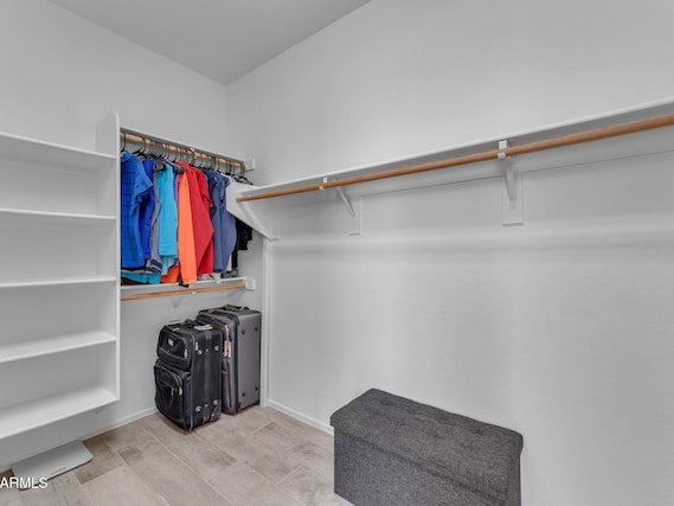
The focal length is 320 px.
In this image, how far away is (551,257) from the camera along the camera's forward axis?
1303 mm

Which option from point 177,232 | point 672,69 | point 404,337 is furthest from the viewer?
point 177,232

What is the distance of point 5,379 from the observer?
68.1 inches

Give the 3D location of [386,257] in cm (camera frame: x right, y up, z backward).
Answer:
(28, -3, -179)

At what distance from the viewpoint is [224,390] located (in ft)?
7.35

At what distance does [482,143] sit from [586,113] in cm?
42

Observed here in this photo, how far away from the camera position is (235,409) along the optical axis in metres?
2.25

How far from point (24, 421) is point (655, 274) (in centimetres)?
284

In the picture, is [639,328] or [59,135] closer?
[639,328]

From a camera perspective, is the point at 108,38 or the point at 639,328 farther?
the point at 108,38

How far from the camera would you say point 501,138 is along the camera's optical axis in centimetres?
117

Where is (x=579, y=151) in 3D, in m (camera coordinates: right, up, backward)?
(0.92, 0.38, -1.18)

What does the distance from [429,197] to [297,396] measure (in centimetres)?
162

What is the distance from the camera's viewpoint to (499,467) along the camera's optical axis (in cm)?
116

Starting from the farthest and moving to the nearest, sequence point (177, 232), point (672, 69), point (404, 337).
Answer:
1. point (177, 232)
2. point (404, 337)
3. point (672, 69)

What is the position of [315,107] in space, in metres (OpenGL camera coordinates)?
(-0.14, 0.98, -2.13)

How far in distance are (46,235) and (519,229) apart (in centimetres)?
253

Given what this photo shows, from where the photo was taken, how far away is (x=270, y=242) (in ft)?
7.81

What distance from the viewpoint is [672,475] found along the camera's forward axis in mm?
1082

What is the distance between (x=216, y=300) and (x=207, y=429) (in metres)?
0.95

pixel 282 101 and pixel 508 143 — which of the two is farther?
pixel 282 101

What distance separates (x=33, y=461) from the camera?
5.68ft

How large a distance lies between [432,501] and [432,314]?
778mm
